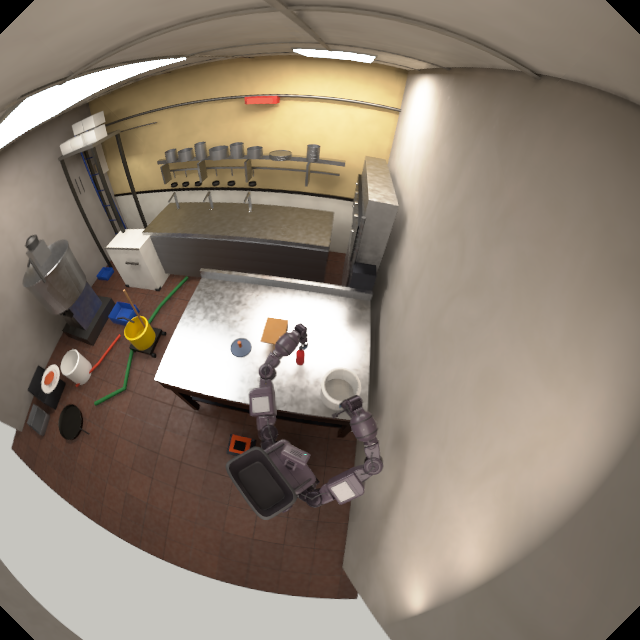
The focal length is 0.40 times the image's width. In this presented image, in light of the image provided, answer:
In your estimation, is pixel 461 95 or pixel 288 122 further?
pixel 288 122

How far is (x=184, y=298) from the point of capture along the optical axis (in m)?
3.411

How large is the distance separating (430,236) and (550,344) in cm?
107.5

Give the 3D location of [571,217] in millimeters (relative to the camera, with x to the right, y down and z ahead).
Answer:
(612, -249, 378)

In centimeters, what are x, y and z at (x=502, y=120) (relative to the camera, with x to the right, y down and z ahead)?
(68.7, -75.1, 58.9)

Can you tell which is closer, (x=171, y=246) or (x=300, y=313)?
(x=300, y=313)

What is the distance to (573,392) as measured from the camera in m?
0.352

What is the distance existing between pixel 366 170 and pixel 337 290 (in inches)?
48.55

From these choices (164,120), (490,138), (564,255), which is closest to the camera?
(564,255)

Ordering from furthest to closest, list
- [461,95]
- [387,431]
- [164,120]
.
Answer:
[164,120], [387,431], [461,95]

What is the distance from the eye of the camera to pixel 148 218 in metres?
3.900

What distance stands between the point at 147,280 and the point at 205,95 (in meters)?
2.783

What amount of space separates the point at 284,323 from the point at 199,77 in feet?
10.972

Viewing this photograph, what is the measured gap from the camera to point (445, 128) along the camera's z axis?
1.113 metres

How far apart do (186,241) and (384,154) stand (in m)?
2.819

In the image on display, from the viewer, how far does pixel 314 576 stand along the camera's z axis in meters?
1.614

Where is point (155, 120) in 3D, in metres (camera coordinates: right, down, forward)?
(-2.386, -2.894, 2.405)

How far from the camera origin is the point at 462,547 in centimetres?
51.5

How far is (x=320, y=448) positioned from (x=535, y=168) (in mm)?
2721

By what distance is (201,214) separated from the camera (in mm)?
3174

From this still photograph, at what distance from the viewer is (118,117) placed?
222.3 centimetres

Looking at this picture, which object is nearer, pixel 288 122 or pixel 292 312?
pixel 292 312

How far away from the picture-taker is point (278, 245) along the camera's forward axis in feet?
9.642
